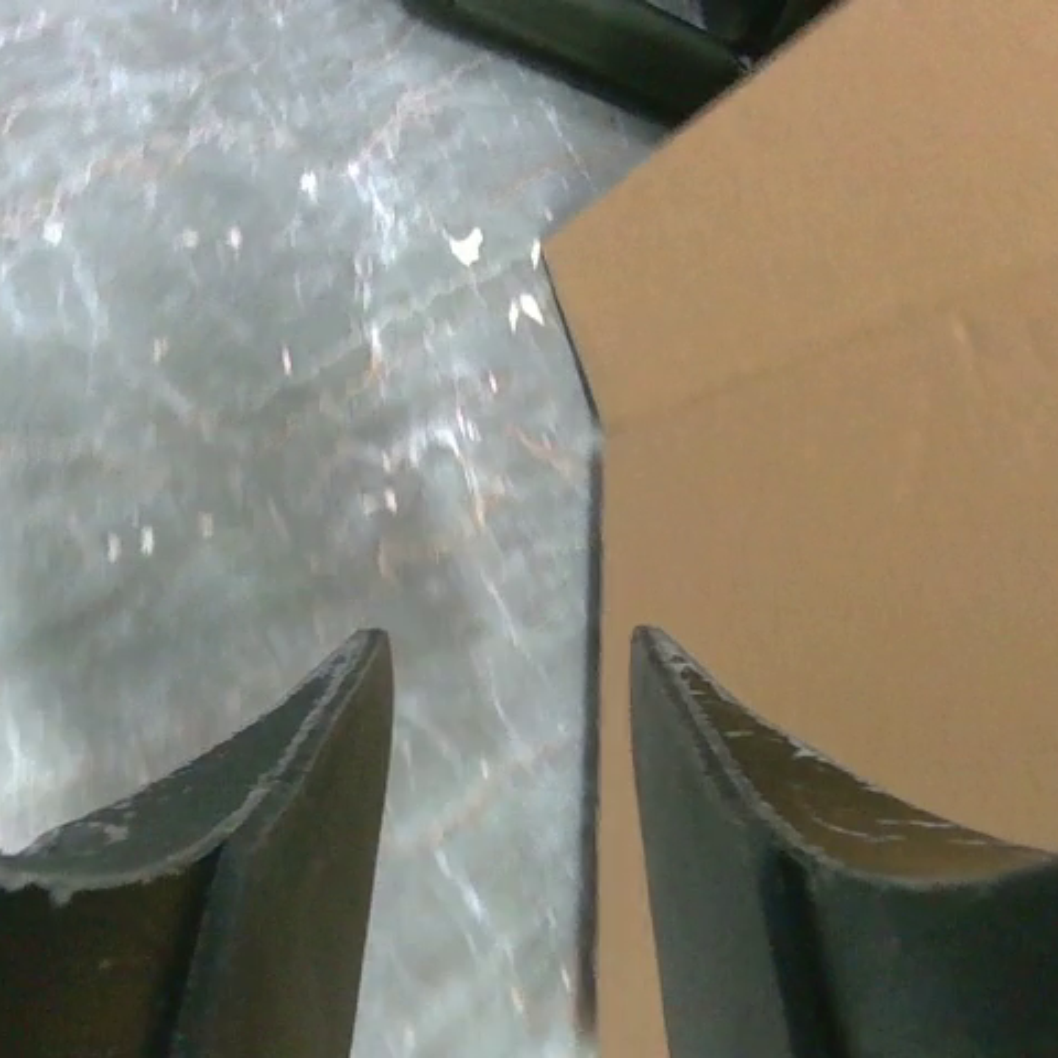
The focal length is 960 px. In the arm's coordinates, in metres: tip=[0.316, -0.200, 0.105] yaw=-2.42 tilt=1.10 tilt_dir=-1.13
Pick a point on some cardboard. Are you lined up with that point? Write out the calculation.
Cardboard: pixel (1001, 296)
Where the gripper would land if lowered straight down: (320, 659)
Offset right in the image ≈ 0.072 m
Offset up in the image ≈ 0.058 m
Image right, in the arm's axes = (cos(yaw), sin(yaw)) = (cos(-2.42), sin(-2.42)) = (-0.751, -0.661)
Image up, in the arm's axes = (-sin(yaw), cos(yaw)) = (0.661, -0.751)
Move = offset right × image right + offset up × image up = 0.072 × (-0.751, -0.661) + 0.058 × (0.661, -0.751) = (-0.016, -0.091) m
Target = tip + move = (0.316, -0.200) + (-0.016, -0.091) = (0.300, -0.291) m
Distance to move = √((-0.016)² + (-0.091)²) = 0.092 m
Lined up (within 0.02 m)? 0.092 ≥ 0.02, so no
